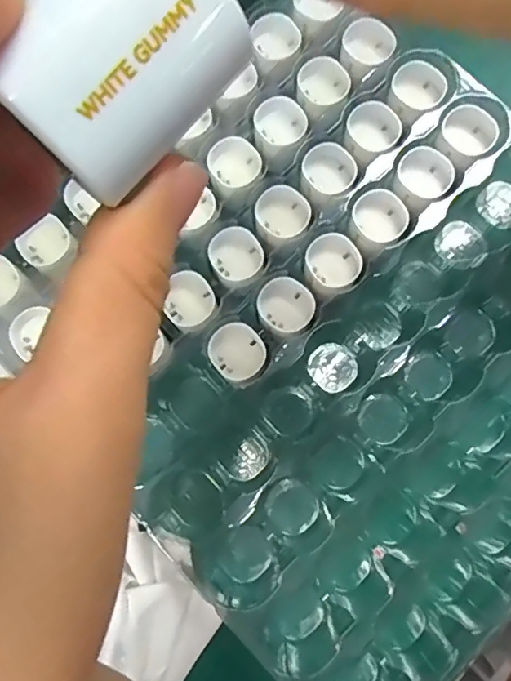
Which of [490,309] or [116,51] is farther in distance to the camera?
[490,309]

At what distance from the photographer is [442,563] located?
11.70 inches

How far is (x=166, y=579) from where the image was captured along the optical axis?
28.9cm

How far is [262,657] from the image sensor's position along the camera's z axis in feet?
0.841

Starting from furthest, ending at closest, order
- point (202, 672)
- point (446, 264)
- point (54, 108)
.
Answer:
point (446, 264)
point (202, 672)
point (54, 108)

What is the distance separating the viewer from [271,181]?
0.307m

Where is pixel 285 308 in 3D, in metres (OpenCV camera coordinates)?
(0.017, -0.018, 0.301)

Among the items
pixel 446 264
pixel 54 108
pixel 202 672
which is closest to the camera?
pixel 54 108

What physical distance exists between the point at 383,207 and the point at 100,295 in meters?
0.251

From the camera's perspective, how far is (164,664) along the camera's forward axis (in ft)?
0.932

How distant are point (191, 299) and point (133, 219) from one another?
21.0 cm

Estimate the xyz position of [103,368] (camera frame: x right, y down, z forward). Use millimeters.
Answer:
(-25, 5, 88)

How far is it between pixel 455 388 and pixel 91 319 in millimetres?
264

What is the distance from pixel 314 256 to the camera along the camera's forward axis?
1.001 feet

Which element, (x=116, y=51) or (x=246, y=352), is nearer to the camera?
(x=116, y=51)

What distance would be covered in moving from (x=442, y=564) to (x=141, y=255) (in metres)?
0.275

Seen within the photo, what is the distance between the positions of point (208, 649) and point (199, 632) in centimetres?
1.3

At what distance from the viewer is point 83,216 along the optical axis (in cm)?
31.1

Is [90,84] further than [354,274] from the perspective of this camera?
No

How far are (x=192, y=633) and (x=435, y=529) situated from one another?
145mm

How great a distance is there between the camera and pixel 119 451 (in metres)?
0.085

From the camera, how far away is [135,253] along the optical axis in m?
0.093

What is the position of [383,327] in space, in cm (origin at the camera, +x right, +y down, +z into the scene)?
(7.8, -0.8, 32.8)
